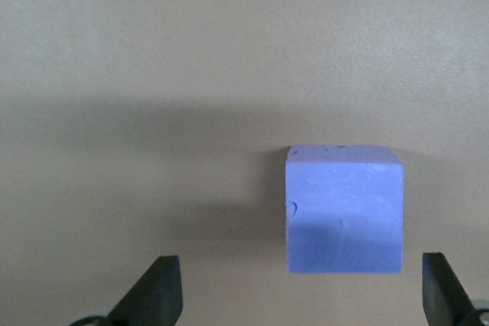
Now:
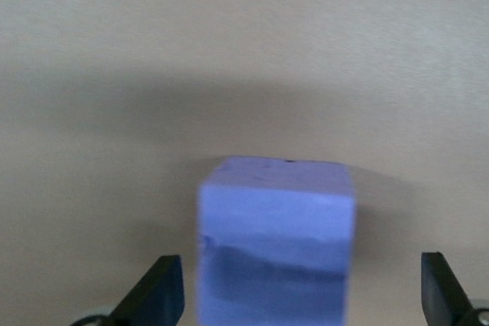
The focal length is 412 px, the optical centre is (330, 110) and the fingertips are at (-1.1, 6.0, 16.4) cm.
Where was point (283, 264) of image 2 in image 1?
[351, 220]
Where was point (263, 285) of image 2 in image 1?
[336, 237]
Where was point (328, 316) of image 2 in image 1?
[386, 259]
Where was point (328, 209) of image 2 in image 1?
[385, 174]
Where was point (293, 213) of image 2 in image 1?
[357, 179]
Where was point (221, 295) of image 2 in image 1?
[304, 247]
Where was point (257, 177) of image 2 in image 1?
[324, 156]
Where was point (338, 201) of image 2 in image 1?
[392, 168]
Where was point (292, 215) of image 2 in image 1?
[356, 181]
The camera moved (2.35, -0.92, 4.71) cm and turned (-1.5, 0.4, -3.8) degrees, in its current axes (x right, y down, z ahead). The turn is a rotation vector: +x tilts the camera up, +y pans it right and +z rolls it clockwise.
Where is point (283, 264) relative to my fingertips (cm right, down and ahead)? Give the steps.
In image 1: (351, 220)
Lens distortion: small
Corrected for the turn = (351, 220) rotated by (1.5, -0.4, 3.8) degrees = (341, 210)
Shift in x = 341 − 283 = 58 px
Pixels from centre = 341 − 330 = 11 px
Depth = (focal length × move right − pixels from centre × move ahead) ÷ shift = (412 × 2.35 − 11 × 4.71) ÷ 58 = (968.2 − 51.81) ÷ 58 = 916.39 ÷ 58 = 15.8 cm
Right of the camera = (x − centre x) × depth ÷ focal length = (283 − 330) × 15.8 ÷ 412 = -1.8 cm
Down from the camera = (y − centre y) × depth ÷ focal length = (264 − 110) × 15.8 ÷ 412 = 5.9 cm
From the fingertips = (right, down, depth) − fingertips = (-1.8, 5.9, 15.8) − (-1.1, 6.0, 16.4) = (-0.7, -0.1, -0.6) cm
Between the fingers? yes
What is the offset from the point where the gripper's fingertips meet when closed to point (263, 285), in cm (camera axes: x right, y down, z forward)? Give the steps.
In image 1: (336, 237)
Lens distortion: small
Corrected for the turn = (336, 237) rotated by (1.5, -0.4, 3.8) degrees = (325, 225)
Shift in x = 325 − 263 = 62 px
Pixels from centre = 325 − 330 = -5 px
Depth = (focal length × move right − pixels from centre × move ahead) ÷ shift = (412 × 2.35 − (-5) × 4.71) ÷ 62 = (968.2 − (-23.55)) ÷ 62 = 991.75 ÷ 62 = 16.0 cm
Right of the camera = (x − centre x) × depth ÷ focal length = (263 − 330) × 16.0 ÷ 412 = -2.6 cm
Down from the camera = (y − centre y) × depth ÷ focal length = (285 − 110) × 16.0 ÷ 412 = 6.8 cm
From the fingertips = (right, down, depth) − fingertips = (-2.6, 6.8, 16.0) − (-1.1, 6.0, 16.4) = (-1.5, 0.8, -0.4) cm
Between the fingers? yes
